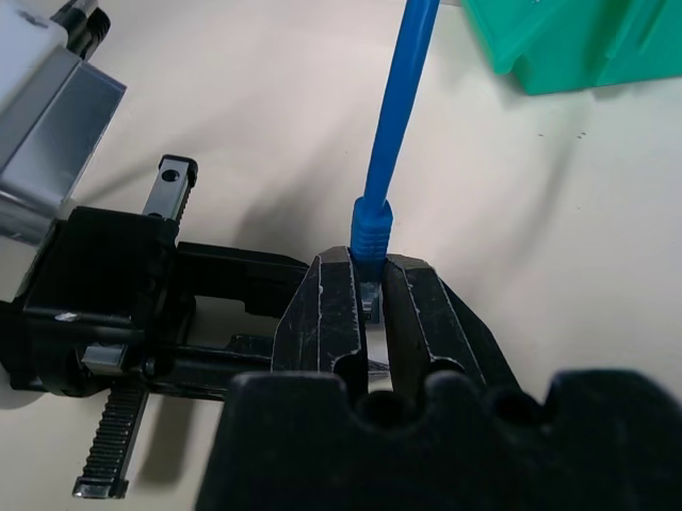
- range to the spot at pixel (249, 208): 17.8 centimetres.
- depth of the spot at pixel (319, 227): 16.8 centimetres.
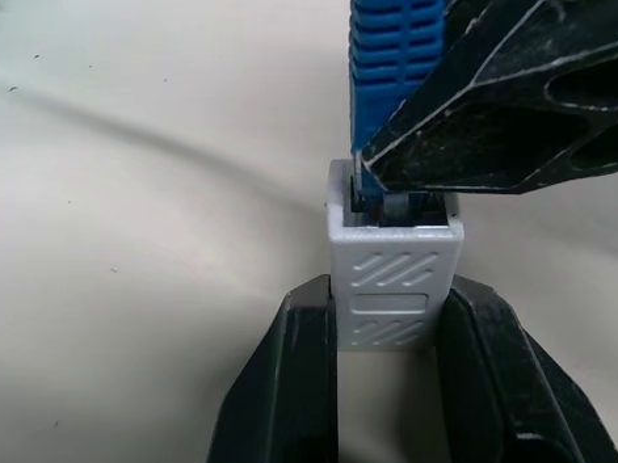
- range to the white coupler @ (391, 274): 7.9 centimetres.
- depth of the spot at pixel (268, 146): 13.7 centimetres.
